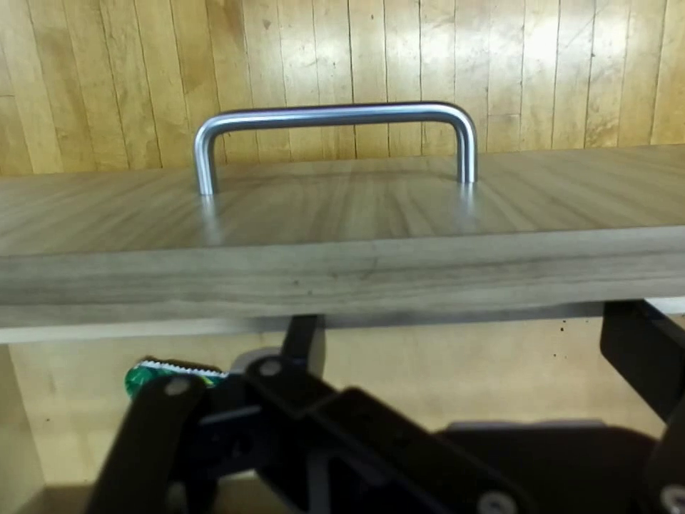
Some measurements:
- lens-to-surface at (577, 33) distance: 825 mm
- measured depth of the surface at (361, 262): 142 mm
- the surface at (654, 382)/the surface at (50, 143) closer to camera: the surface at (654, 382)
